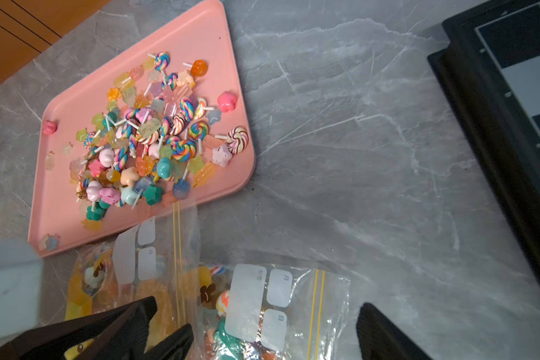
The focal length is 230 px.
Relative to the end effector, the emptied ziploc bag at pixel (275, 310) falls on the right.
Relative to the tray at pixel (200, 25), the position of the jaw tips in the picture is lower.
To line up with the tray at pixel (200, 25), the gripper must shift left.
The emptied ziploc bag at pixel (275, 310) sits 0.194 m from the camera.
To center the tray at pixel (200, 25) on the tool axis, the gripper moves 0.077 m left and 0.132 m up.
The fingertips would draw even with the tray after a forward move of 0.332 m.
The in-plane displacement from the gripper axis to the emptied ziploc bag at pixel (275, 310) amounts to 0.019 m right and 0.087 m down.
